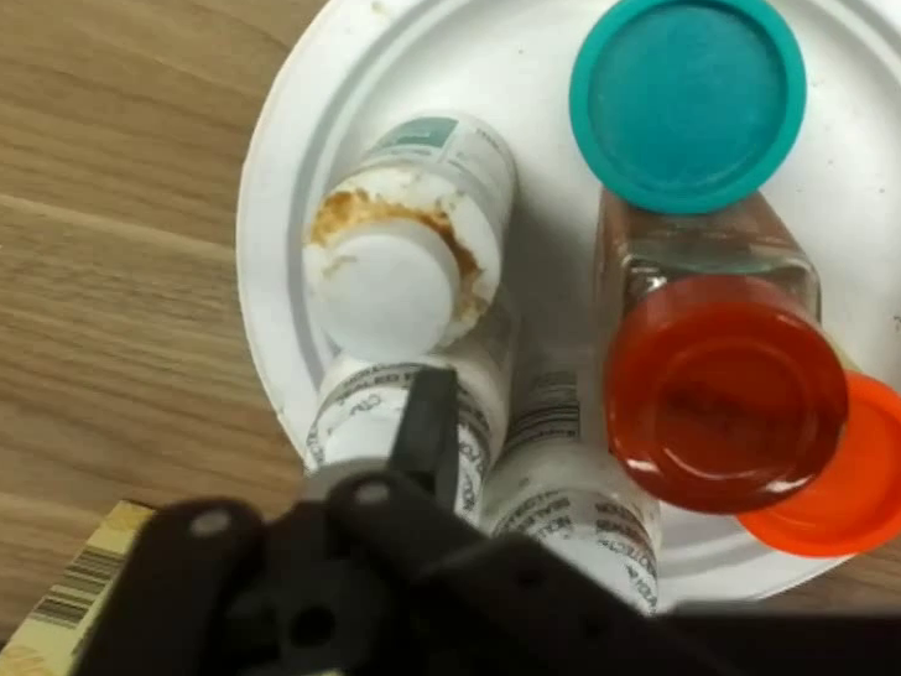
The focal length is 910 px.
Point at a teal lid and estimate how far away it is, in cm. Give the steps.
Position in the image: (691, 91)
Endpoints: (569, 94), (806, 94)
Size in pixels = 806 - 569 = 237 px
Real size: about 5.0 cm
Depth = focal length * real size / size in pixels = 910 * 5.0 / 237 = 19.2 cm
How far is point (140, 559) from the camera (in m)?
0.101
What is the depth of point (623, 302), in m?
0.181
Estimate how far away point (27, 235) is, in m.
0.272
